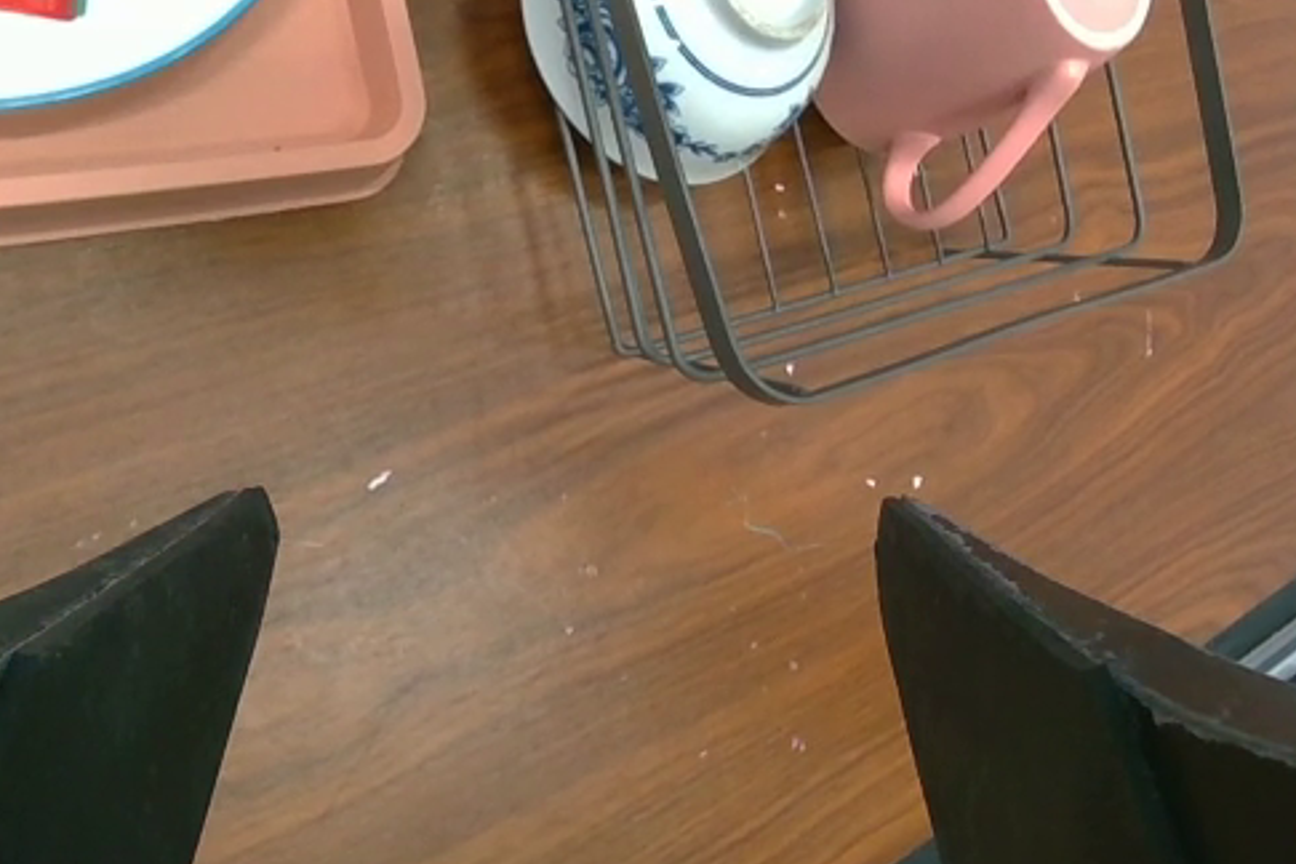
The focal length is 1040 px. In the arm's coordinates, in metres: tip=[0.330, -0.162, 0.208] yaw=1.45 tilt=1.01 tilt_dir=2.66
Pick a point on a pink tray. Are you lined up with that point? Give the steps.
Pink tray: pixel (294, 113)
Going straight down, the gripper lands at: (281, 463)
Gap right in the picture ~ -0.003 m
Gap up in the picture ~ 0.104 m
Picture right, in the arm's axes = (cos(yaw), sin(yaw)) = (cos(1.45), sin(1.45)) = (0.121, 0.993)
Picture up, in the arm's axes = (-sin(yaw), cos(yaw)) = (-0.993, 0.121)
Move = gap right * picture right + gap up * picture up = -0.003 * (0.121, 0.993) + 0.104 * (-0.993, 0.121) = (-0.104, 0.010) m
New position = tip + move = (0.330, -0.162) + (-0.104, 0.010) = (0.226, -0.152) m
Length of the move = sqrt((-0.104)**2 + 0.010**2) = 0.104 m
Lined up (within 0.02 m)? 0.104 >= 0.02, so no
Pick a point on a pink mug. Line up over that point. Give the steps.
Pink mug: pixel (964, 38)
Going straight down, the gripper lands at: (281, 463)
Gap right in the picture ~ 0.199 m
Gap up in the picture ~ 0.141 m
Picture right, in the arm's axes = (cos(yaw), sin(yaw)) = (cos(1.45), sin(1.45)) = (0.121, 0.993)
Picture up, in the arm's axes = (-sin(yaw), cos(yaw)) = (-0.993, 0.121)
Move = gap right * picture right + gap up * picture up = 0.199 * (0.121, 0.993) + 0.141 * (-0.993, 0.121) = (-0.116, 0.215) m
New position = tip + move = (0.330, -0.162) + (-0.116, 0.215) = (0.214, 0.053) m
Length of the move = sqrt((-0.116)**2 + 0.215**2) = 0.244 m
Lined up to begin with (within 0.02 m)? 0.244 >= 0.02, so no
